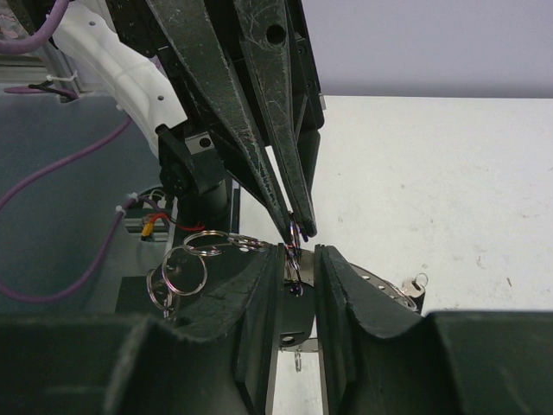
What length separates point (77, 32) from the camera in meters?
0.426

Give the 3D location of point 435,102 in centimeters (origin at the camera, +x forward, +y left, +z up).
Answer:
(69.2, -30.5, 20.1)

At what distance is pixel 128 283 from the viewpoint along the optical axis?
1.482 ft

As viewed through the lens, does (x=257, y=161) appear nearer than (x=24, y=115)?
Yes

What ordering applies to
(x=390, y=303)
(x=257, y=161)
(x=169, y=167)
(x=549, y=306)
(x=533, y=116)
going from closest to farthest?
(x=390, y=303), (x=257, y=161), (x=169, y=167), (x=549, y=306), (x=533, y=116)

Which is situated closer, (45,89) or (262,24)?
(262,24)

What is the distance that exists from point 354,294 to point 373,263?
0.402 m

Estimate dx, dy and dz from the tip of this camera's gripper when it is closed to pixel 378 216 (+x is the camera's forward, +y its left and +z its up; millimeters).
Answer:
(373, -135, 5)

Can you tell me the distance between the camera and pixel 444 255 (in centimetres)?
48.4

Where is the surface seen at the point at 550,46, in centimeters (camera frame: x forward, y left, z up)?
(63.8, -50.0, 29.4)

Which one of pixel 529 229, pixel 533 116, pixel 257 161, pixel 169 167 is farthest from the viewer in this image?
pixel 533 116

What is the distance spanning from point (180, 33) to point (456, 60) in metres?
0.661

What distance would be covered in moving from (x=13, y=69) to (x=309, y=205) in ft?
2.588

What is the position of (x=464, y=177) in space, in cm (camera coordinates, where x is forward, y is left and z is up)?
(57.2, -29.8, 4.7)

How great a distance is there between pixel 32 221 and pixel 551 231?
0.716m

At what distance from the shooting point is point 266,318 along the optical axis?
9.8cm

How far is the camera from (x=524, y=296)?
17.59 inches

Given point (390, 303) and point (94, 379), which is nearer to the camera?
point (94, 379)

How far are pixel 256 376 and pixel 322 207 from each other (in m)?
0.460

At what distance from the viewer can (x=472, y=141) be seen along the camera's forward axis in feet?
2.057

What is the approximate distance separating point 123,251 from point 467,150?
551 millimetres

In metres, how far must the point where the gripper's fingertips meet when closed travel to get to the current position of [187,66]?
0.086

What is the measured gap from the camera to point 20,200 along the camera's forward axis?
533mm

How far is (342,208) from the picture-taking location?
0.530 meters

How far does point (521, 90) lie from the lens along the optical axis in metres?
0.712

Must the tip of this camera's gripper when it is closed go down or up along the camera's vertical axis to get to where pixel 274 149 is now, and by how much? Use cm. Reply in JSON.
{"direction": "up", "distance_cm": 4.1}

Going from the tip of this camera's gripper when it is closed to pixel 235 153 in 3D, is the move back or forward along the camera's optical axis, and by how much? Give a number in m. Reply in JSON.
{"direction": "forward", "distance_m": 0.036}
